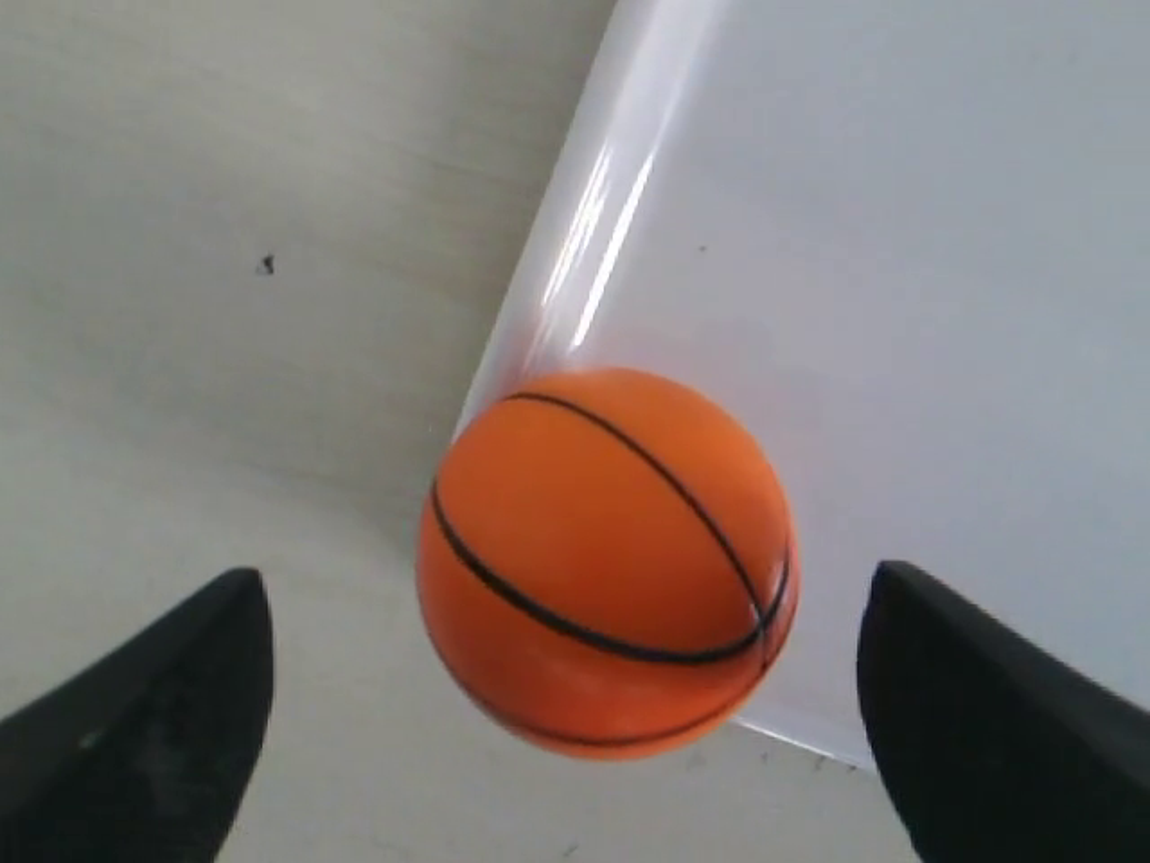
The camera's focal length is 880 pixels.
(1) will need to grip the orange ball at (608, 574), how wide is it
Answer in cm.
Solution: Approximately 5.4 centimetres
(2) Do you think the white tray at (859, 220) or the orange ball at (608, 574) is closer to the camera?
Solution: The orange ball
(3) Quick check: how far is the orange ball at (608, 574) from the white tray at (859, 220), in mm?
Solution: Approximately 85 millimetres
